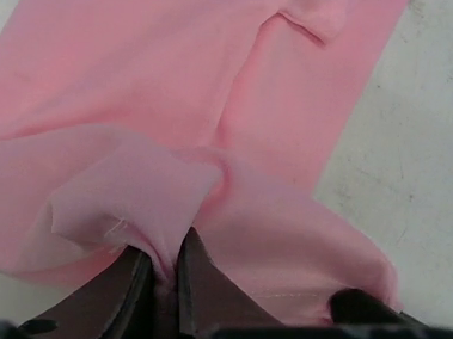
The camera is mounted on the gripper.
How far from the tips of my gripper is the fabric at <175, 73>? In cm, please. Round it. Just the number.
Answer: 14
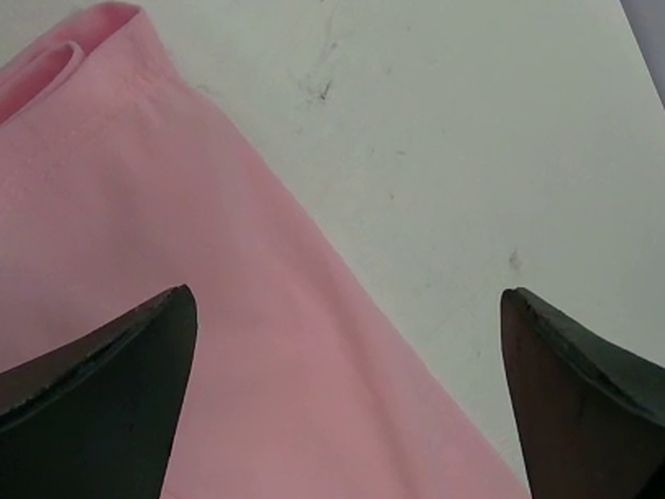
How far from the tips of my gripper is the fabric at <84, 186>? In cm, please. Round it. Just the number.
Answer: 12
